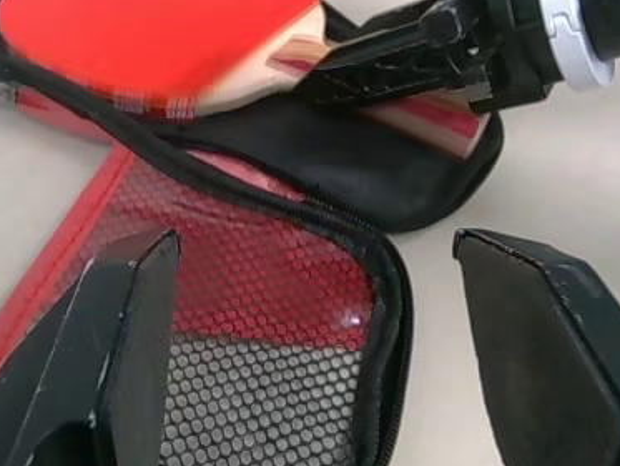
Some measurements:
Report the depth value at pixel [531, 290]. [cm] -> about 8.3 cm
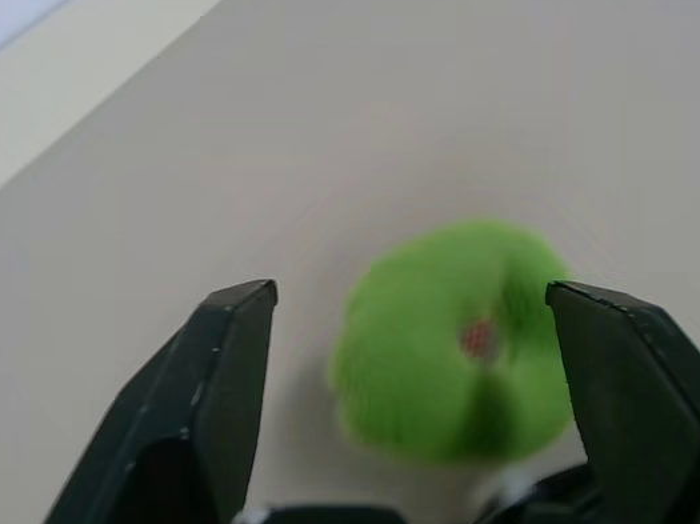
Report the depth value at pixel [139, 78]. [cm] -> about 34.6 cm
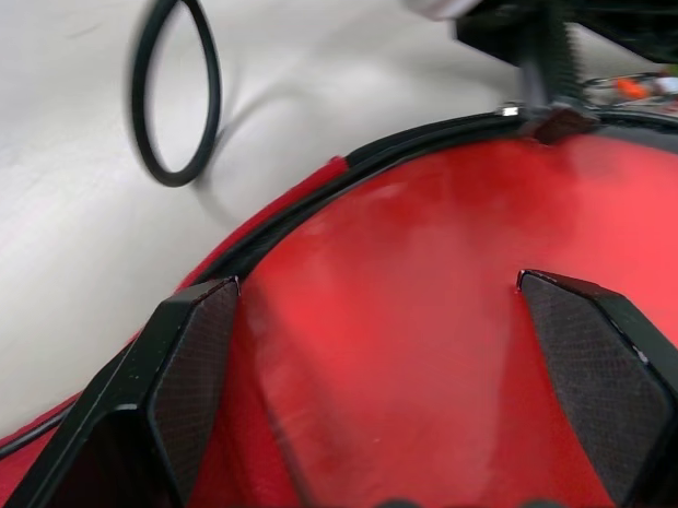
Report the depth value at pixel [600, 128]. [cm] -> about 12.8 cm
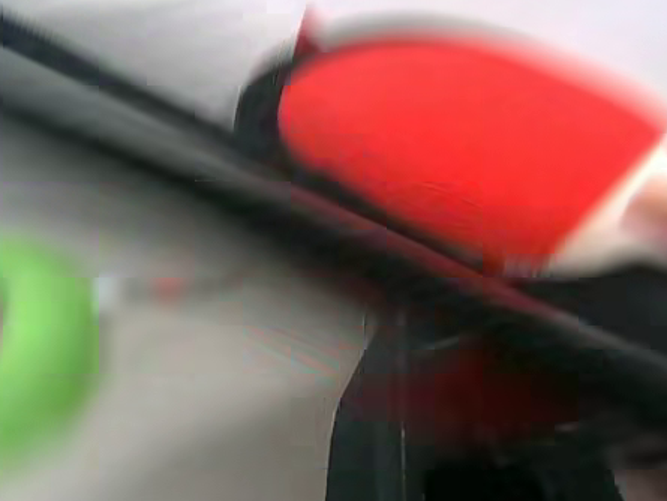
Report the depth value at pixel [146, 456]. [cm] -> about 15.2 cm
